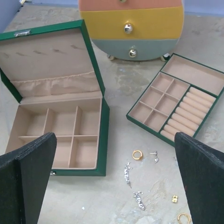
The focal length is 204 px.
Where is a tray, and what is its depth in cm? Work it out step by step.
Pixel: (195, 74)
Edge pixels: (152, 80), (208, 114)
Size in pixels = sqrt((208 - 152)^2 + (114 - 80)^2) = 66 px
True size: about 15.7 cm
Distance = focal length * true size / size in pixels = 204 * 15.7 / 66 = 48.5 cm
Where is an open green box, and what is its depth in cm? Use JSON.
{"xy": [104, 140], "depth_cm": 45.3}
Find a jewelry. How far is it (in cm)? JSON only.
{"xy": [137, 155], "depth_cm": 45.5}
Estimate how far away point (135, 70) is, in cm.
55.9
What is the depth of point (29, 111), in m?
0.53
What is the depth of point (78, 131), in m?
0.50
